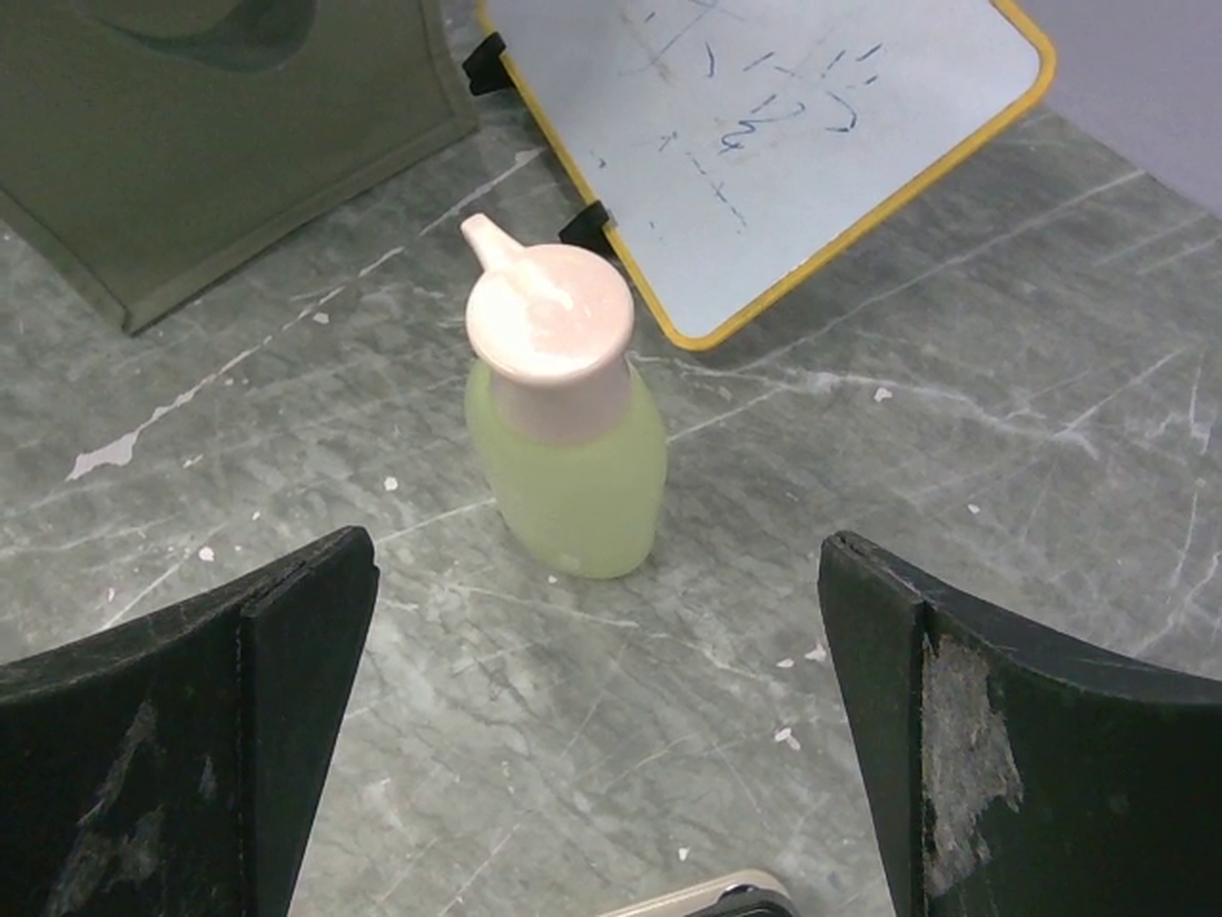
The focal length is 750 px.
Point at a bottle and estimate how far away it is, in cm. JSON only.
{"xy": [562, 419], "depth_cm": 22.8}
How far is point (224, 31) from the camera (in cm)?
31.1
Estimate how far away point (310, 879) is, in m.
0.316
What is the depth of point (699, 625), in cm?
36.1
